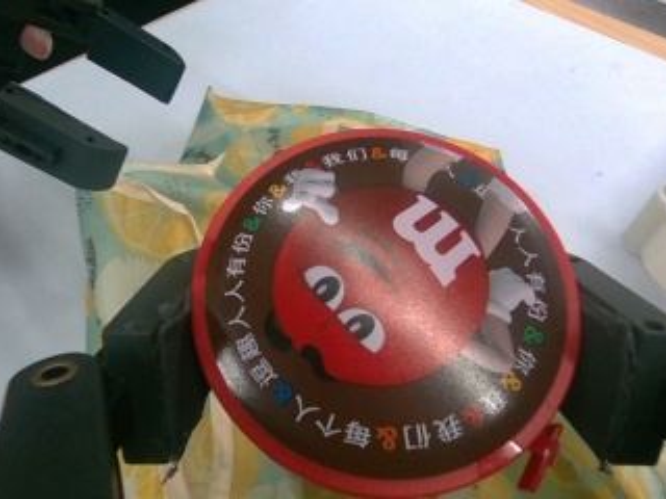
Query: Could you estimate how far the candy tub at (386, 306) is from the camera in cm?
Result: About 7.6 cm
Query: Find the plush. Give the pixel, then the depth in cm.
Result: I can't tell, because I don't see any plush.
